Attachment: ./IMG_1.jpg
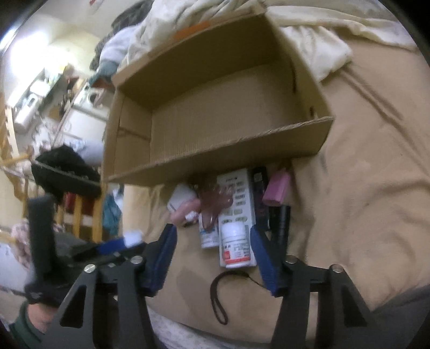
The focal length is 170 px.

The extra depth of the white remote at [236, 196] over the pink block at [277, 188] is 2.9 centimetres.
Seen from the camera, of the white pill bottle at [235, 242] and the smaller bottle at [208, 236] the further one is the smaller bottle.
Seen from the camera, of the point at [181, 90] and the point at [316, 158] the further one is the point at [181, 90].
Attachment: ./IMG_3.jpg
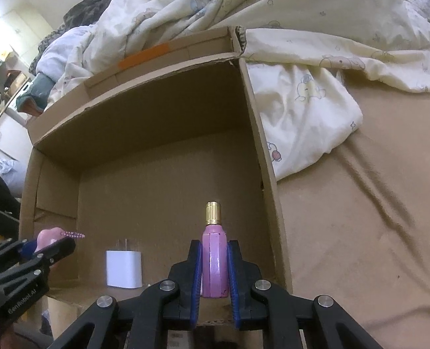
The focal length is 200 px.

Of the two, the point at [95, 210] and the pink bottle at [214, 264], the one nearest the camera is the pink bottle at [214, 264].
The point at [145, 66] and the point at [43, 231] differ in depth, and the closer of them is the point at [43, 231].
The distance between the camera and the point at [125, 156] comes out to 26.6 centimetres.
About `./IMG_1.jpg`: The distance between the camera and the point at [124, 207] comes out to 35.6 centimetres.
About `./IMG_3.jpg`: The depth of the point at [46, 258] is 12.4 centimetres.
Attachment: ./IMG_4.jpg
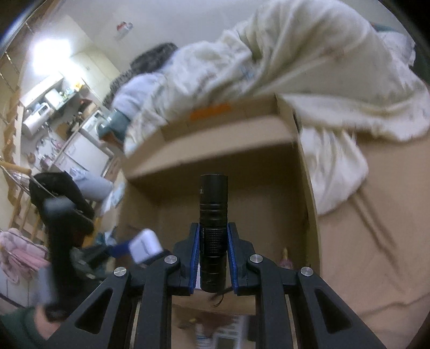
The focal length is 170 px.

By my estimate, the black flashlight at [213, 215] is 10.9 centimetres from the camera.
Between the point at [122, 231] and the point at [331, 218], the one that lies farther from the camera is the point at [122, 231].
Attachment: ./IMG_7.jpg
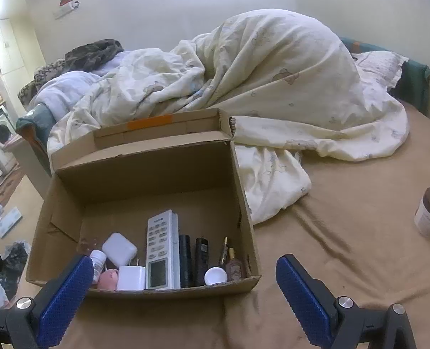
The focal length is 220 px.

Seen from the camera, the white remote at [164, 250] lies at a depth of 26.8 centimetres.
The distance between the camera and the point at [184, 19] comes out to 134.3 centimetres.
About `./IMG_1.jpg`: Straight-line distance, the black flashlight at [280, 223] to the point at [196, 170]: 11.5 centimetres.
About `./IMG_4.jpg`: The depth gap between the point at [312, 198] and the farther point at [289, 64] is 13.5 centimetres.
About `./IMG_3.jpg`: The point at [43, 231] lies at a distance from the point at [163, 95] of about 18.8 centimetres.
